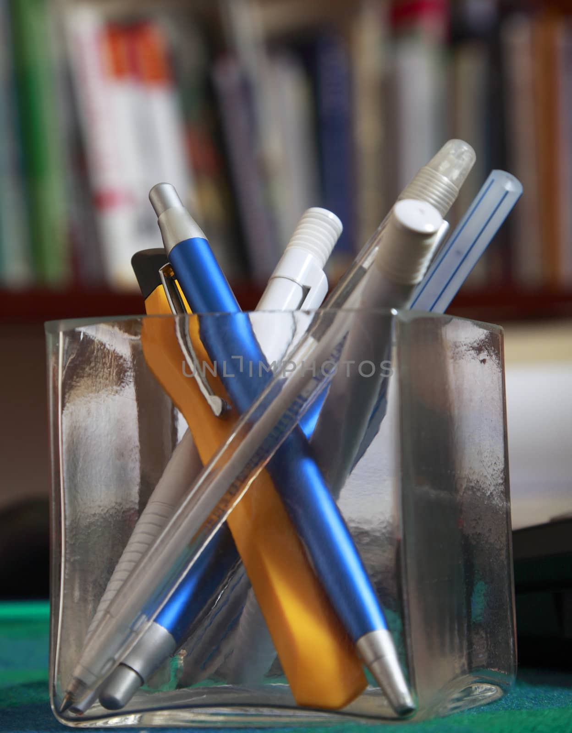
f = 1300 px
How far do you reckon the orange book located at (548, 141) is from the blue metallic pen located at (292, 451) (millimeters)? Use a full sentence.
As the crow flies, the orange book located at (548, 141) to the blue metallic pen located at (292, 451) is 554 millimeters.
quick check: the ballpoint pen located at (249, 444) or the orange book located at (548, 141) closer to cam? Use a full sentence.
Of the ballpoint pen located at (249, 444) and the orange book located at (548, 141), nearest the camera position is the ballpoint pen.
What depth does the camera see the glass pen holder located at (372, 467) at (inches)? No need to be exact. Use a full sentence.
Measured from the camera, the glass pen holder located at (372, 467) is 12 inches away.
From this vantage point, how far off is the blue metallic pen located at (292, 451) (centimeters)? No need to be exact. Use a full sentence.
Along the camera's viewing axis, the blue metallic pen located at (292, 451) is 30 centimeters out.
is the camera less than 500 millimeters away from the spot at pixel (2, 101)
no
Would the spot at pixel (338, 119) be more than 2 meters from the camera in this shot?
no
